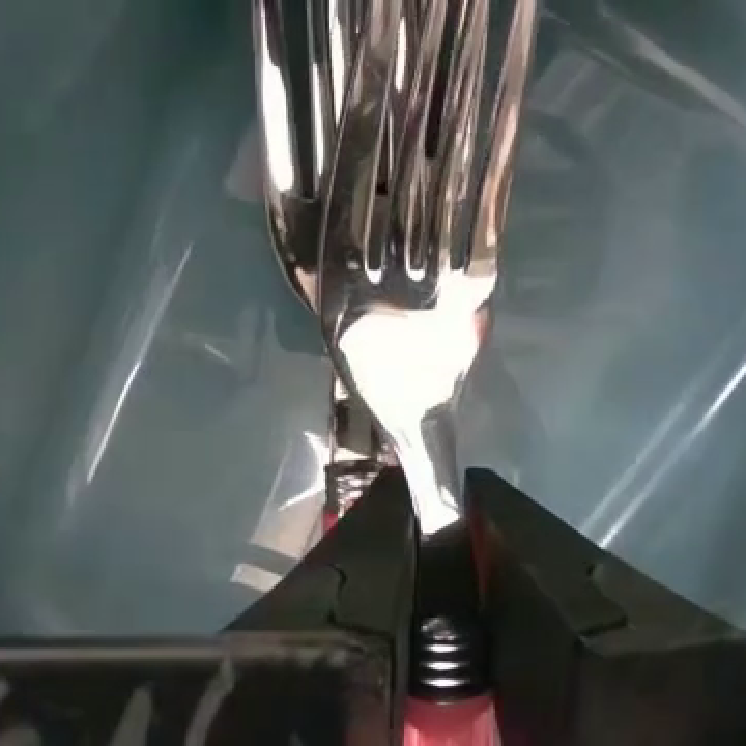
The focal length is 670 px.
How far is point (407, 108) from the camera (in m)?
0.09
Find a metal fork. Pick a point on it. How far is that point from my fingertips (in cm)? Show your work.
Where the fingertips would meet: pixel (439, 496), depth ≈ 11.0 cm
Metal fork: pixel (419, 187), depth ≈ 9.1 cm
Ahead = object depth - fingertip depth = 9.1 - 11.0 = -1.9 cm
Right of the fingertips ≈ -0.4 cm
Down from the fingertips ≈ -4.5 cm
Straight-line distance = √(ahead² + right² + down²) = √((-1.9)² + (-0.4)² + (-4.5)²) = 4.9 cm
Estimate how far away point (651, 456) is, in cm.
14.1
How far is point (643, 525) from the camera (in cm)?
14.2
